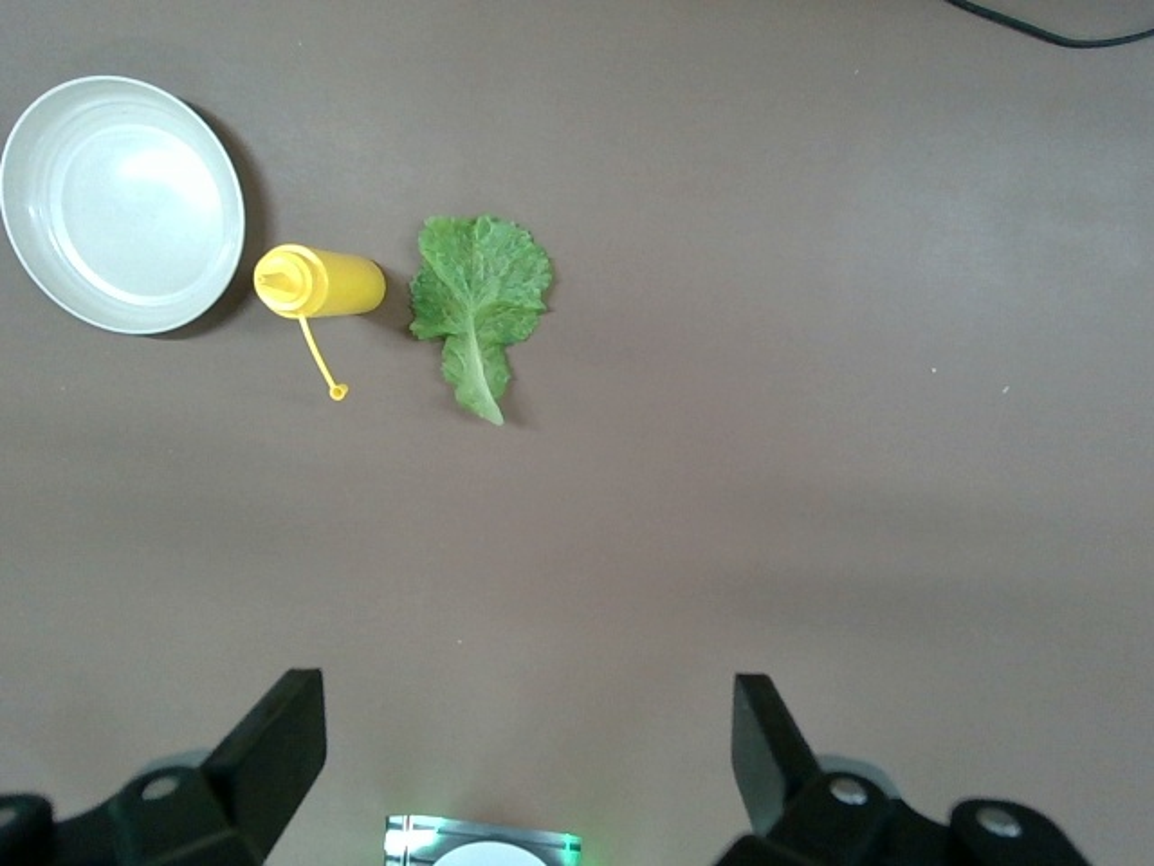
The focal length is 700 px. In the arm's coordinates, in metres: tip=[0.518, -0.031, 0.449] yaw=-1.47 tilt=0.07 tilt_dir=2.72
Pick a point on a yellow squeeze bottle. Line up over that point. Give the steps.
Yellow squeeze bottle: at (302, 284)
Where the gripper would land: (581, 412)
Error right in the image ≈ -0.175 m
Error up in the image ≈ 0.108 m
Image right, in the arm's axes = (cos(yaw), sin(yaw)) = (cos(-1.47), sin(-1.47)) = (0.101, -0.995)
Image up, in the arm's axes = (-sin(yaw), cos(yaw)) = (0.995, 0.101)
Move = error right × image right + error up × image up = -0.175 × (0.101, -0.995) + 0.108 × (0.995, 0.101) = (0.090, 0.185) m
New position = tip + move = (0.518, -0.031) + (0.090, 0.185) = (0.608, 0.154) m
Length of the move = √(0.090² + 0.185²) = 0.206 m
Lined up before the move (within 0.02 m)? 0.206 ≥ 0.02, so no
